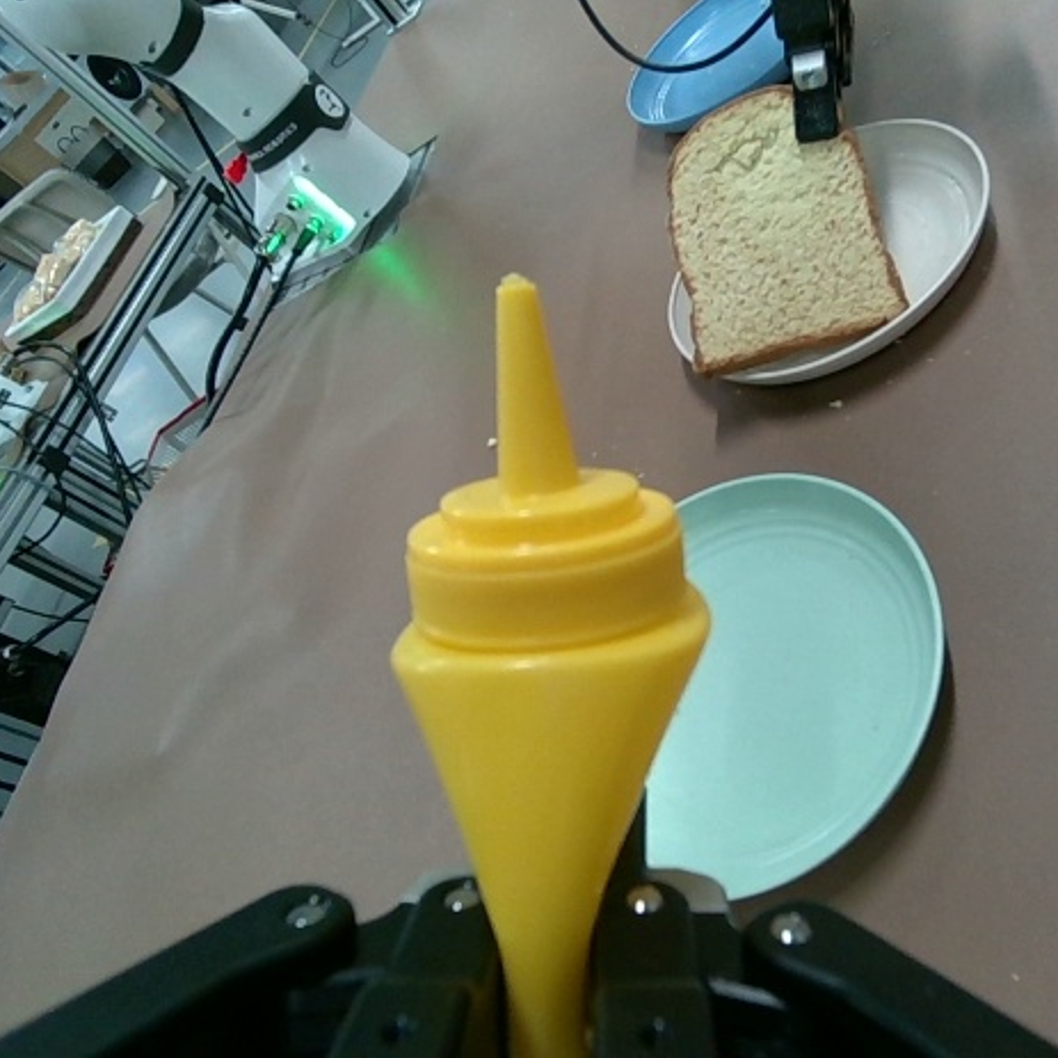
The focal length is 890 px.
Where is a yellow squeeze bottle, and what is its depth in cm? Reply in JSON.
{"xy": [544, 656], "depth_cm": 10.3}
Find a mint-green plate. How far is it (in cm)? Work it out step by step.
Position in the image: (798, 727)
Edge pixels: (776, 886), (823, 479)
Span in pixels = sqrt((823 - 776)^2 + (886 - 479)^2) = 410 px
Physical span ≈ 17.8 cm
Distance from the camera = focal length * physical span / span in pixels = 890 * 17.8 / 410 = 38.6 cm
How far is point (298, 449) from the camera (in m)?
0.803
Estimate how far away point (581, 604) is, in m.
0.104
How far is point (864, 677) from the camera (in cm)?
36.7
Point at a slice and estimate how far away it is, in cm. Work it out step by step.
Position in the image: (784, 259)
Edge pixels: (674, 250), (871, 199)
Span in pixels = sqrt((871 - 674)^2 + (250 - 199)^2) = 203 px
Physical span ≈ 12.1 cm
Distance from the camera = focal length * physical span / span in pixels = 890 * 12.1 / 203 = 53.0 cm
